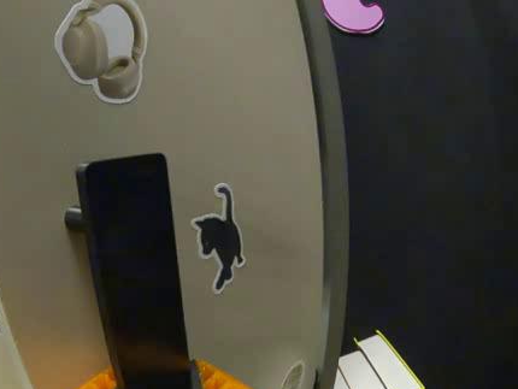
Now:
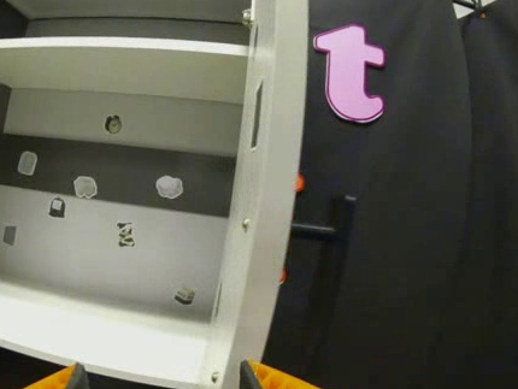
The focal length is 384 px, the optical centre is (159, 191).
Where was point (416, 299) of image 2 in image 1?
[465, 215]
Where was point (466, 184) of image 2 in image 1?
[488, 86]
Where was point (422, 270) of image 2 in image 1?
[465, 183]
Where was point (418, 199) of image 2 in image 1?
[444, 108]
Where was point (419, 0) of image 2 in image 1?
out of view
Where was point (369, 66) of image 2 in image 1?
out of view
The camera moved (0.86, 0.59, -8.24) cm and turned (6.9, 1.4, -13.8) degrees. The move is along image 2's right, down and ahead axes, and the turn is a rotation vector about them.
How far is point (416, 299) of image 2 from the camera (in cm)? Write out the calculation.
Match in image 1: (465, 215)
Lens distortion: too large to triangulate
Depth by eye ~ 70.5 cm
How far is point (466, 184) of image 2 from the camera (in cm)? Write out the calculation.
Match in image 1: (488, 86)
Lens distortion: too large to triangulate
Depth by eye ~ 69.1 cm
